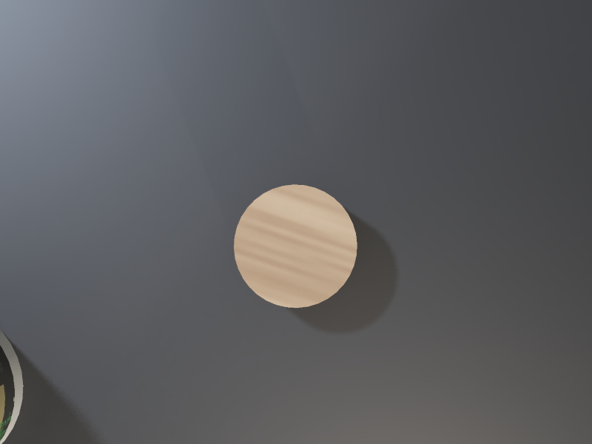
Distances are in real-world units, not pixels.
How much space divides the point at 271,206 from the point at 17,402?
0.379ft

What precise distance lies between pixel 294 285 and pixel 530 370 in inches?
3.82

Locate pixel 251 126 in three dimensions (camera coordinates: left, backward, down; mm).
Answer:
(16, -495, -33)

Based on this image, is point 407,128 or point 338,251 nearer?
point 338,251

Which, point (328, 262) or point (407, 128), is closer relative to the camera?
point (328, 262)

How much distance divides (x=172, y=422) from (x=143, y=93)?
0.116 metres

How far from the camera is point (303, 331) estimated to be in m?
0.496

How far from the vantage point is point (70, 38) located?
495 millimetres

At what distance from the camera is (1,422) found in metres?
0.463

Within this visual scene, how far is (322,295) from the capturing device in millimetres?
456

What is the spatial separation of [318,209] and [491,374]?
0.093 metres

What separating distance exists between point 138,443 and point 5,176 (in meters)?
0.104

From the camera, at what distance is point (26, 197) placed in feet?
1.625

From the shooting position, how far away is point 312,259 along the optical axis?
0.455 m

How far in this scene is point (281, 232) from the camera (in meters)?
0.455

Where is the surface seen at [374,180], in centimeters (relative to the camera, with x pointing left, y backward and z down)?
(-2.7, -49.5, -1.4)

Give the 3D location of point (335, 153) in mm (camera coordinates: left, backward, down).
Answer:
(-14, -495, -24)

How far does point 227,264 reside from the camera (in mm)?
496

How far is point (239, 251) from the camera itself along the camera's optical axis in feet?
1.494

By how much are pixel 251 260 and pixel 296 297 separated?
19 millimetres
